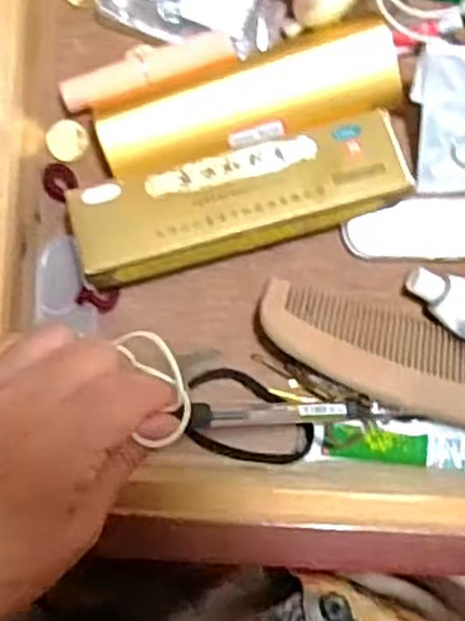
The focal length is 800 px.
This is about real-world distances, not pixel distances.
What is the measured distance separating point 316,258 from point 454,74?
4.12 inches

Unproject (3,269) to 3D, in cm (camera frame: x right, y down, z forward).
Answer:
(-9.5, -1.7, 32.7)

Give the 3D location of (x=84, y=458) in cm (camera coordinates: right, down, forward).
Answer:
(-4.8, 4.8, 25.9)

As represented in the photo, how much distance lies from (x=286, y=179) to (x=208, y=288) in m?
0.069

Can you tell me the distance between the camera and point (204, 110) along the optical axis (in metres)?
0.379

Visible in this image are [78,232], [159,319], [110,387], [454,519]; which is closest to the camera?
[110,387]

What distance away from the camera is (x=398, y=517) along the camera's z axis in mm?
323

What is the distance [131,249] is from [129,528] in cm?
12.1

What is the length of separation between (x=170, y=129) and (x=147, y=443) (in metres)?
0.160

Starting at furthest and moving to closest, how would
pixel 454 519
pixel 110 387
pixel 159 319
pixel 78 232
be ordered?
pixel 159 319, pixel 78 232, pixel 454 519, pixel 110 387

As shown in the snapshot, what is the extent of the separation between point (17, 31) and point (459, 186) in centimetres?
21.9

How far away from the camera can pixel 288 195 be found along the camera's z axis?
360 mm

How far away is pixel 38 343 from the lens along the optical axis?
0.946 ft

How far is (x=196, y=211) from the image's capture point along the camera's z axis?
1.172 ft

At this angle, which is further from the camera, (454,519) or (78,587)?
(78,587)

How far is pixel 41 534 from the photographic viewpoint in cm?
25.9

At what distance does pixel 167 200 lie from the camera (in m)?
0.359

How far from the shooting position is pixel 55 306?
38.0 centimetres

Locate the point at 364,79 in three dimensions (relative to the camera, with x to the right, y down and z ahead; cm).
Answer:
(6.2, -10.8, 37.4)

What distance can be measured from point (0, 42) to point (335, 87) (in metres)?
0.153

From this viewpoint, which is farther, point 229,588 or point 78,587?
point 78,587

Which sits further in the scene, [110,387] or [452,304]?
[452,304]

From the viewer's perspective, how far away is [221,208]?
35.8 centimetres
